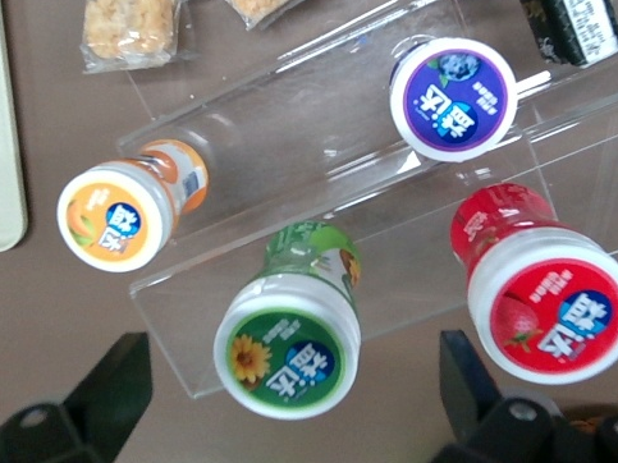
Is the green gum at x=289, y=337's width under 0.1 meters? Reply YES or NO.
YES
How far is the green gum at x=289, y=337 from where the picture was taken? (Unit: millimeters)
Around 182 millimeters.
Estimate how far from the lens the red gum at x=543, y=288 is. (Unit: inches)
I'd say 7 inches.
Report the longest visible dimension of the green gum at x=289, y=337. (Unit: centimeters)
Roughly 9 centimeters.
